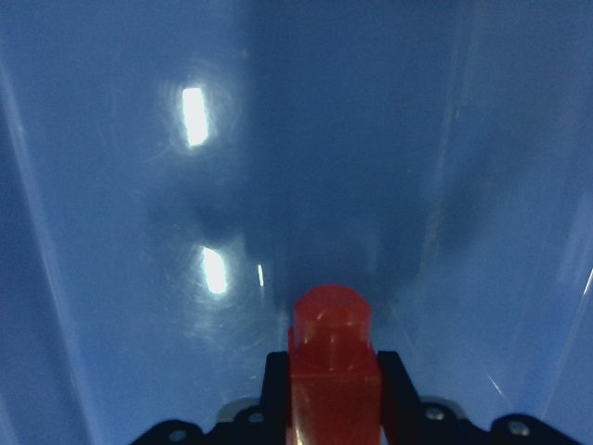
<question>What's the z-distance of the red block at (334, 368) from the camera? Give it in inches.</question>
<answer>The depth of the red block at (334, 368) is 5in.</answer>
